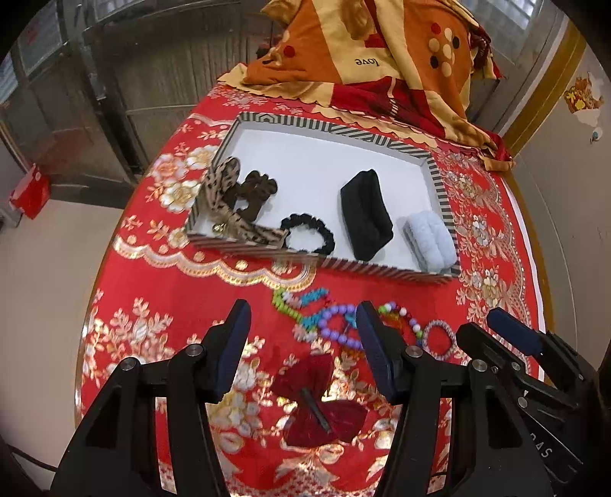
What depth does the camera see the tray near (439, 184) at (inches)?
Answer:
12.4 in
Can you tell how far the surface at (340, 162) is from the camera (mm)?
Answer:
341 mm
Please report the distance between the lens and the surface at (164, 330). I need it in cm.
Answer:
21.4 cm
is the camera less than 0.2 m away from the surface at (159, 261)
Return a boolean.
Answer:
False
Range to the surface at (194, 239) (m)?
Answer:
0.237 m
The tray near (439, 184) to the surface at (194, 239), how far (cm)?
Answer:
35.4 cm
